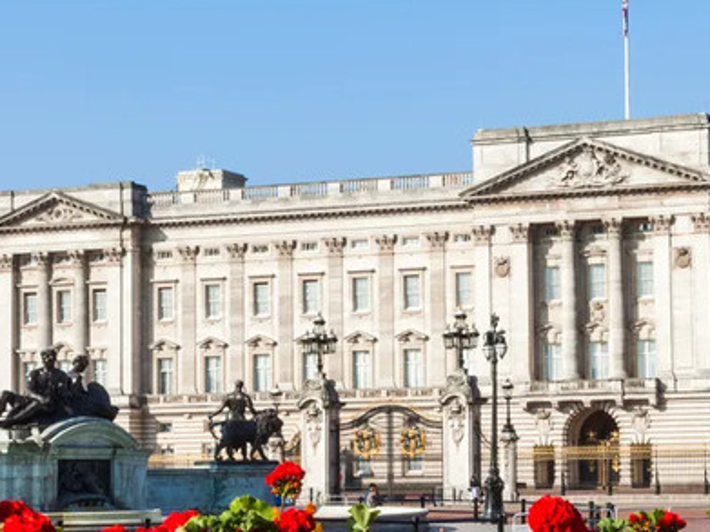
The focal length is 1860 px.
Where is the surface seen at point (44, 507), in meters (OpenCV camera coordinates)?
(-5.15, 4.03, 31.39)

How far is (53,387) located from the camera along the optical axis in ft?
111

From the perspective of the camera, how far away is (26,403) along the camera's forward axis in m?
33.5

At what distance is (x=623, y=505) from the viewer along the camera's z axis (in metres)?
62.3

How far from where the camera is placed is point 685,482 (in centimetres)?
7812

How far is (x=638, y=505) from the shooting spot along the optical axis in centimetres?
6288

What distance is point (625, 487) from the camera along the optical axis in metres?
77.6

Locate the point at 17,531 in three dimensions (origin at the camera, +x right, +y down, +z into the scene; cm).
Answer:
(-132, 105, 743)

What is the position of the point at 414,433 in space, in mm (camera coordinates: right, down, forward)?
(2287, 6351, 70606)

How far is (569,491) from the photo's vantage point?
7459 cm

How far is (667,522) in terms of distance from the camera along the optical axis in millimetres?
8471

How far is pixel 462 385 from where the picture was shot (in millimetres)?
52492
